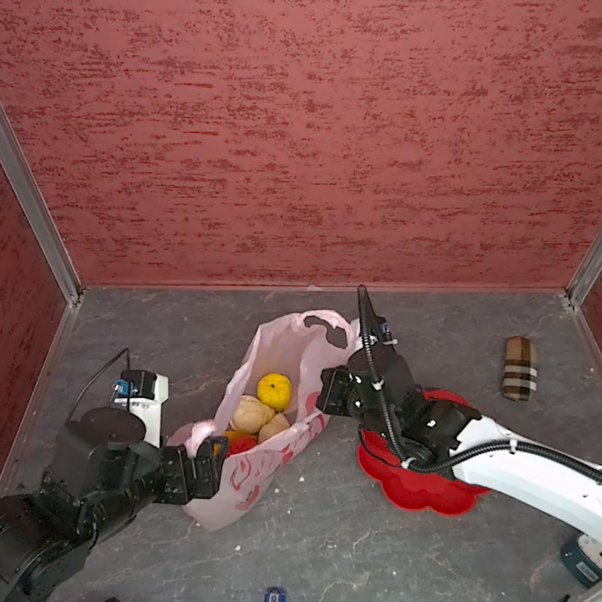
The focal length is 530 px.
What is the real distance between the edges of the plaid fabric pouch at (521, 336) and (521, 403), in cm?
15.6
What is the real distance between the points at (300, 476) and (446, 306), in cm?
53.9
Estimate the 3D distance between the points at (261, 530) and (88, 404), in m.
0.431
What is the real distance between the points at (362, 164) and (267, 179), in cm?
18.7
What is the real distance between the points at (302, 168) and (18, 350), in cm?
67.1
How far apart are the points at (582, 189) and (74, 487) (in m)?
1.076
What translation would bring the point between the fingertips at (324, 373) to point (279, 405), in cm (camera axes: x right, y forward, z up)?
-7.7, 16.0, -7.0
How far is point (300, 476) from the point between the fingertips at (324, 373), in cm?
22.4
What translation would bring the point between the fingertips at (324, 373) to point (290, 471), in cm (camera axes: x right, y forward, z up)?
-5.5, 11.7, -18.3
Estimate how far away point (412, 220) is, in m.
1.118
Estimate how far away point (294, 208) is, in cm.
109.4
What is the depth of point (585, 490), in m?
0.484
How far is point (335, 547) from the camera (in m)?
0.868
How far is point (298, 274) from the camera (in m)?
1.244
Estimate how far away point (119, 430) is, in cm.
46.7
